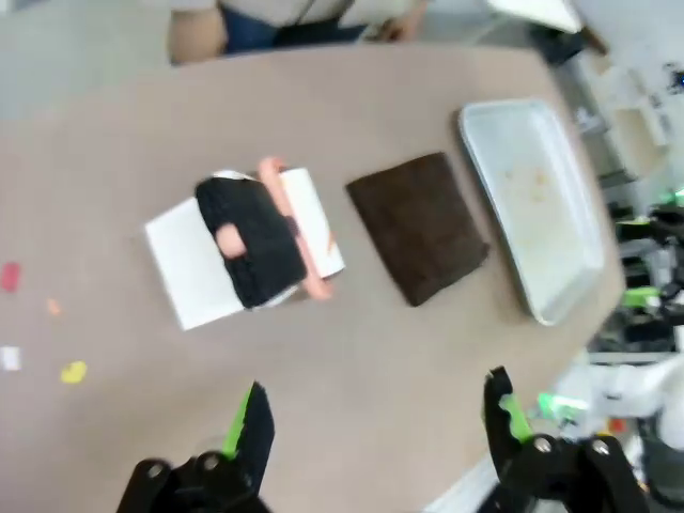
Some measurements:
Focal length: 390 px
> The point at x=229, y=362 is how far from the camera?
350 mm
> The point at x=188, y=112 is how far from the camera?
365 mm
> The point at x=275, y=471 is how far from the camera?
352 mm
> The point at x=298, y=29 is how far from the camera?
502 mm
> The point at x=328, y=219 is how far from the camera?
423 mm
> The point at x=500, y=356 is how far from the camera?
522 mm
